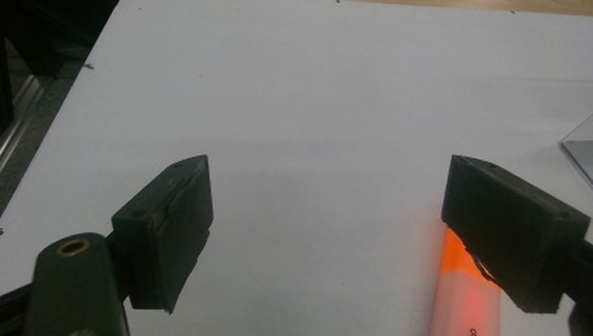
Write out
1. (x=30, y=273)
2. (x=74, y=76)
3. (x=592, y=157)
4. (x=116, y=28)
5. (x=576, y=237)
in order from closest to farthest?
(x=576, y=237)
(x=30, y=273)
(x=592, y=157)
(x=116, y=28)
(x=74, y=76)

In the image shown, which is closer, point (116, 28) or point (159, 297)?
point (159, 297)

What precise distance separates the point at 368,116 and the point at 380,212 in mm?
75

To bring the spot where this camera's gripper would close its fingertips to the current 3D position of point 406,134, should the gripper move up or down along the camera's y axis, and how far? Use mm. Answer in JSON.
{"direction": "up", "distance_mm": 25}

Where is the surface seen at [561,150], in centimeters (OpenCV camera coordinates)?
(18.7, -1.2, 21.2)

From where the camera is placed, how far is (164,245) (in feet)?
0.22

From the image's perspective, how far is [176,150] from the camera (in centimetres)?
17.8

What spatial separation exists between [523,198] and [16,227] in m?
0.20

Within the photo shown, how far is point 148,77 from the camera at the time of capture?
0.699 ft

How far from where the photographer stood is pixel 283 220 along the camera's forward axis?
15.9 centimetres

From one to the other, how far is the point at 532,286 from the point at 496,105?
0.683 ft

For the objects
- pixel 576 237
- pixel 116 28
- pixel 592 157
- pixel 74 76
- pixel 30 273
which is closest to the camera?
pixel 576 237

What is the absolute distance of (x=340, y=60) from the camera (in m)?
0.25

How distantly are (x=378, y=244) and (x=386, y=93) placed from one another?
0.12 metres

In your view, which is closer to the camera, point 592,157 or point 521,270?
point 521,270

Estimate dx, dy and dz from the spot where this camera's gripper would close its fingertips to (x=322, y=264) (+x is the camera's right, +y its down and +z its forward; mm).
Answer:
(3, 45, 35)

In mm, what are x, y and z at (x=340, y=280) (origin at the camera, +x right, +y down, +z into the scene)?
(21, 53, 143)

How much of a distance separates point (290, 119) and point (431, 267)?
0.396 feet

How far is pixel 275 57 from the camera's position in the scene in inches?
9.55

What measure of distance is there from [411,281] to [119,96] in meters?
0.21

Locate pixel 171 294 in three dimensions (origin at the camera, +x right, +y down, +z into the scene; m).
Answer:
(-0.029, 0.029, 0.070)

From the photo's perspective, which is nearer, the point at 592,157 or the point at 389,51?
the point at 592,157

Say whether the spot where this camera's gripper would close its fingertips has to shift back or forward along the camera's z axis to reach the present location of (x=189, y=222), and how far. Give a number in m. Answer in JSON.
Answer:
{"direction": "back", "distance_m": 0.033}

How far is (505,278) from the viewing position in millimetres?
78

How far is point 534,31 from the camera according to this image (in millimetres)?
318

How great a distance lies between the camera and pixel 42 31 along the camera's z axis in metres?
1.02

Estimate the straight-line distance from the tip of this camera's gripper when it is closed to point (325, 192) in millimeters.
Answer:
61
